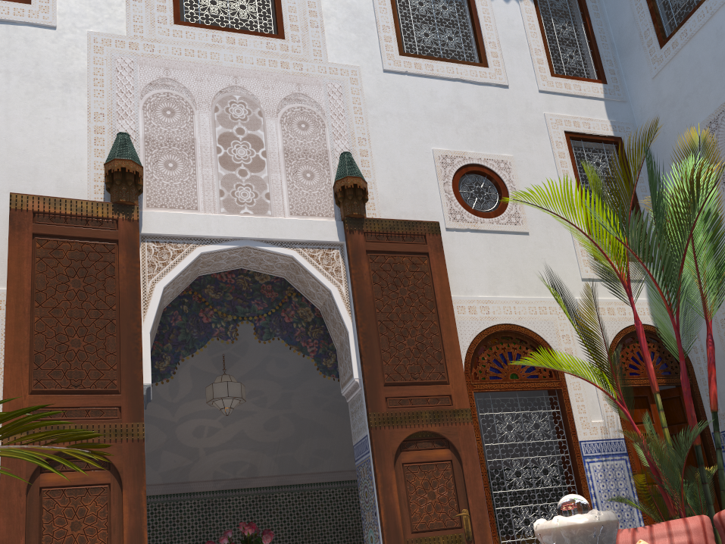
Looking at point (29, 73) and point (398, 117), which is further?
point (398, 117)

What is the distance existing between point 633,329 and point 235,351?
10.6ft

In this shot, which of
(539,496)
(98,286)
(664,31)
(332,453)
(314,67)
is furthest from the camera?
(539,496)

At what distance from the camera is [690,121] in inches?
176

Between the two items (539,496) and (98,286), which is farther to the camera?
(539,496)

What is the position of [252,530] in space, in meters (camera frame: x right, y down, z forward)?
(-0.66, 1.53, 3.78)

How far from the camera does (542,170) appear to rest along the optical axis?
14.7 feet

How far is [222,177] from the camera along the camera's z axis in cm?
376

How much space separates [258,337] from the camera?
12.1ft

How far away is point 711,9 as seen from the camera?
4.38 m

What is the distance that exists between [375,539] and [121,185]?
2188mm

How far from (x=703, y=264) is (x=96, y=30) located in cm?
346

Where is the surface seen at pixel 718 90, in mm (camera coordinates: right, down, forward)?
(2177, -1091, 4268)

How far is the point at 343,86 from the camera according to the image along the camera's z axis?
169 inches

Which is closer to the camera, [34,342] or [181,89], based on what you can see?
[34,342]

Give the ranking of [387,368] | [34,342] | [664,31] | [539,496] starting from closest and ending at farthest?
[34,342], [387,368], [664,31], [539,496]

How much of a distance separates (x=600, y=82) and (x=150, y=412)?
4235 millimetres

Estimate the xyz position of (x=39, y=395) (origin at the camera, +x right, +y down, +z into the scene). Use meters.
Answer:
(-1.41, 0.54, 2.87)

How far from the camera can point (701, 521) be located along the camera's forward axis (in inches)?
96.6

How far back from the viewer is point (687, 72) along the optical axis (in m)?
4.53

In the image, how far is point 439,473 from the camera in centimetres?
328

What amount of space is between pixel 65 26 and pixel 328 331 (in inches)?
85.7

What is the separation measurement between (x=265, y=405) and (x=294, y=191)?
239cm
